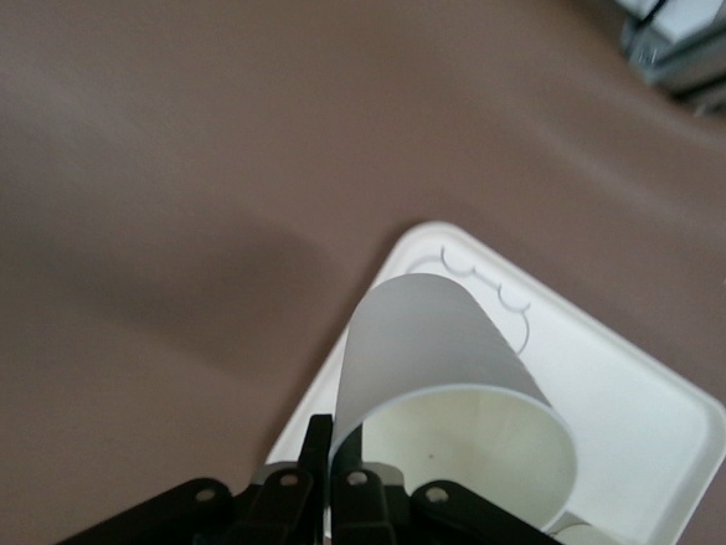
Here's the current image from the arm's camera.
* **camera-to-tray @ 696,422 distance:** 36 cm
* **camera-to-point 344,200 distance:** 31 cm
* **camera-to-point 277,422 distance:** 31 cm
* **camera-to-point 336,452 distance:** 13 cm
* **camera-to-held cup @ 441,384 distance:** 12 cm
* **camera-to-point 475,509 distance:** 10 cm
